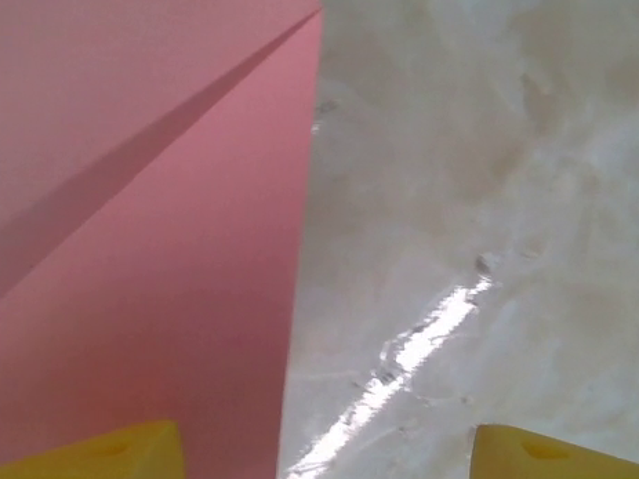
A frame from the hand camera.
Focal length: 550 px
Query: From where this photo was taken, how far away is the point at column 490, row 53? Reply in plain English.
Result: 17.1 centimeters, roughly.
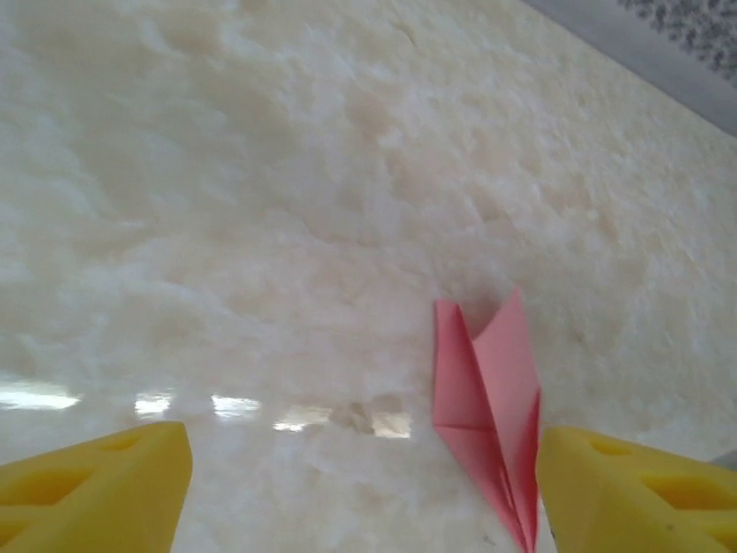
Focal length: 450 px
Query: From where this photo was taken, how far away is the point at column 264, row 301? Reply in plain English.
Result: 27.9 centimeters, roughly.
